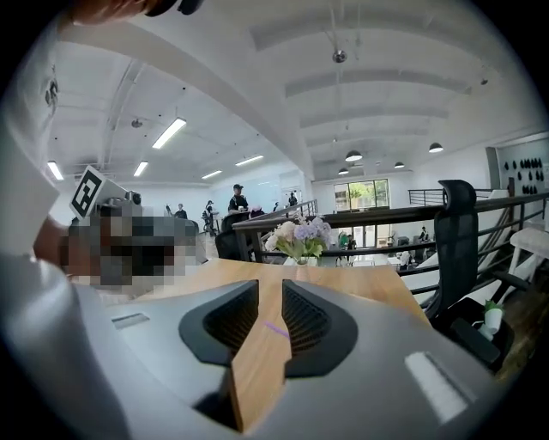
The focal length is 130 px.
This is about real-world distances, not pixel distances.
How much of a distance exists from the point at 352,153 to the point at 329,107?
1489 mm

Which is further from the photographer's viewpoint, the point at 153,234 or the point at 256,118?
the point at 256,118

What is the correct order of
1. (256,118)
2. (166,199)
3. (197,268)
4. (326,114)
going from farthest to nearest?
(166,199) > (326,114) > (256,118) > (197,268)

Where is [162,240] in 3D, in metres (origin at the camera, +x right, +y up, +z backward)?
(-0.129, -0.026, -0.124)

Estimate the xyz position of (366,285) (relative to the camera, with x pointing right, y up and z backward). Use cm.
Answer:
(39.6, -28.5, -44.3)

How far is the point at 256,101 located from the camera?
123.0 centimetres

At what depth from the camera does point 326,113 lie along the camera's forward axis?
314.7cm

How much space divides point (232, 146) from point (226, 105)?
4508 mm

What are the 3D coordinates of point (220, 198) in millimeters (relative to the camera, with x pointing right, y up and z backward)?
(-2818, 1047, -6680)

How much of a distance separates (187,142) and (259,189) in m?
3.565

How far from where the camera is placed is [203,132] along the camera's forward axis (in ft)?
11.426

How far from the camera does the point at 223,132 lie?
12.354 feet

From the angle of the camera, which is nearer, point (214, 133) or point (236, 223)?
point (236, 223)

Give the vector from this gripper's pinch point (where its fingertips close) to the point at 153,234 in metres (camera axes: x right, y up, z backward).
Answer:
(-0.127, 0.035, -0.009)

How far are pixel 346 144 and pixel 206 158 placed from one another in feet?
21.500

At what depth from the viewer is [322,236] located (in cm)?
41.7

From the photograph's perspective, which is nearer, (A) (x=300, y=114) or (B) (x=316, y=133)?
(A) (x=300, y=114)

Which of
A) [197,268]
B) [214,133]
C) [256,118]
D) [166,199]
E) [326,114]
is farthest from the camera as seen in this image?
[166,199]

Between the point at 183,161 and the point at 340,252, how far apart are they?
22.870ft

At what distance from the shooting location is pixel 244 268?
0.802 metres

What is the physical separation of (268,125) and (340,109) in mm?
3149

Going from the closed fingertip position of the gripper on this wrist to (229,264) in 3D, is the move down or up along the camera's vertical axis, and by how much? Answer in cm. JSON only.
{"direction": "down", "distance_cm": 28.0}

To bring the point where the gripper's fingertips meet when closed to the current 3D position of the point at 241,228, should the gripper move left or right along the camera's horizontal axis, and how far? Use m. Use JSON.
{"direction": "left", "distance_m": 0.238}

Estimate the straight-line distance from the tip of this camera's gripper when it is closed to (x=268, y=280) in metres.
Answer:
0.592

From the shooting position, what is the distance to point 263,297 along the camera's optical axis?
0.505 metres

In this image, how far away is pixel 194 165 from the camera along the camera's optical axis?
587.4 cm

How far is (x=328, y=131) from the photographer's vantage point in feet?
13.493
